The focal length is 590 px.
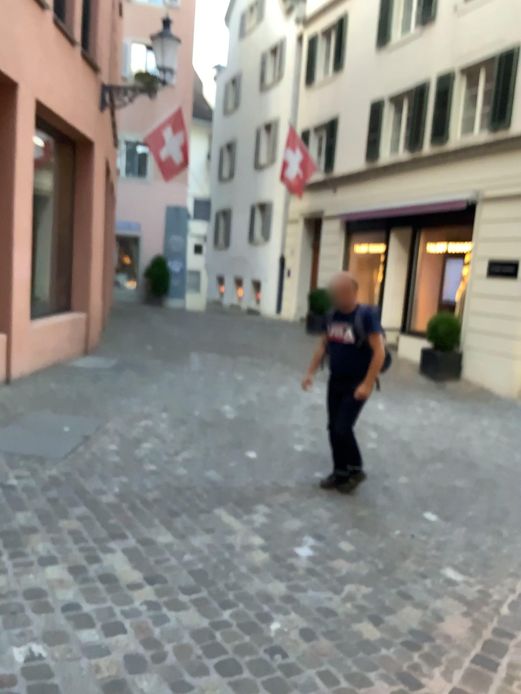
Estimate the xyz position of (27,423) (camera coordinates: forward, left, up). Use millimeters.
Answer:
(4586, 1813, -652)

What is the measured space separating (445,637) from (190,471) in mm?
2150

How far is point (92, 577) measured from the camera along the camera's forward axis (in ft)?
8.50

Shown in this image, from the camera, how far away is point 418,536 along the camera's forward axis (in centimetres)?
380

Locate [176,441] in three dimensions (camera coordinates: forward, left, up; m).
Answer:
(4.85, 0.69, -0.85)

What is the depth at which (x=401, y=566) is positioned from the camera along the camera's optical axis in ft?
10.8

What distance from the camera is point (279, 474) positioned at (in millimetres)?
4395

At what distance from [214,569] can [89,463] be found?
1.56 meters

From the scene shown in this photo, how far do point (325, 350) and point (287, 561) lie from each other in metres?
1.70

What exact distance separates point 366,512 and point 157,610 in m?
2.00

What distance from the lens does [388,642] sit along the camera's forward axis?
2451mm

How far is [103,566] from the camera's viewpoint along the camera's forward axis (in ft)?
8.85

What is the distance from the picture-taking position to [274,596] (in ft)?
8.82

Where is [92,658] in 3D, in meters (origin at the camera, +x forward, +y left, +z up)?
(2.02, 0.57, -1.10)

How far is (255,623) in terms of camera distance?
2434 millimetres

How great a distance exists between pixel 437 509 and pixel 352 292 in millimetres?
1781

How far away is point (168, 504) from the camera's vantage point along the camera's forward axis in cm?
361
